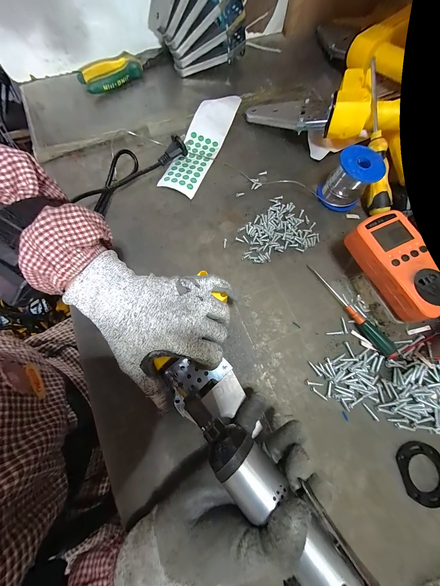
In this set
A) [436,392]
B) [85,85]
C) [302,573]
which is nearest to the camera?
[302,573]

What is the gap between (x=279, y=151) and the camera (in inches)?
13.97

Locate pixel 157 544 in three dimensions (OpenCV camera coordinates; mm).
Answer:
(-50, 198, 165)

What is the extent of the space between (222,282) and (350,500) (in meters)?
0.271

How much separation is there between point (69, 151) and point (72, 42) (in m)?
0.208

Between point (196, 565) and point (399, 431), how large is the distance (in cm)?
24.8

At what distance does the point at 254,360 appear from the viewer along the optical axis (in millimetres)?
263

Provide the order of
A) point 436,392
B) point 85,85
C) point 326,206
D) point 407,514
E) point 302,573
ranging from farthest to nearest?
point 85,85, point 326,206, point 436,392, point 407,514, point 302,573

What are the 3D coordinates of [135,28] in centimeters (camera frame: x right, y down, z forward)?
(-14.5, -45.7, 36.2)

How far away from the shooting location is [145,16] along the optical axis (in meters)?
0.354

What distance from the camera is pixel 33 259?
17.6 cm

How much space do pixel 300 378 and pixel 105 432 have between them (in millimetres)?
239

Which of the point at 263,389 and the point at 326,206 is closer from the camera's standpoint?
the point at 263,389

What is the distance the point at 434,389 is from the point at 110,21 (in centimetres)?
72.2

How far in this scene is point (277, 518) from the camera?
0.144 m

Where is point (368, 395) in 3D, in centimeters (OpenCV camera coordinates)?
(17.6, 12.2, 24.9)

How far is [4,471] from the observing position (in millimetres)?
173

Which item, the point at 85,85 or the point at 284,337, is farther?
the point at 85,85

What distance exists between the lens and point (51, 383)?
274 millimetres

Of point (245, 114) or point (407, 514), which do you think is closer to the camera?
point (407, 514)

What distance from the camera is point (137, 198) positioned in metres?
0.318

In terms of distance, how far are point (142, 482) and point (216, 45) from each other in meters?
0.654

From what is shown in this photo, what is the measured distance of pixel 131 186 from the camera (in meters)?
0.323
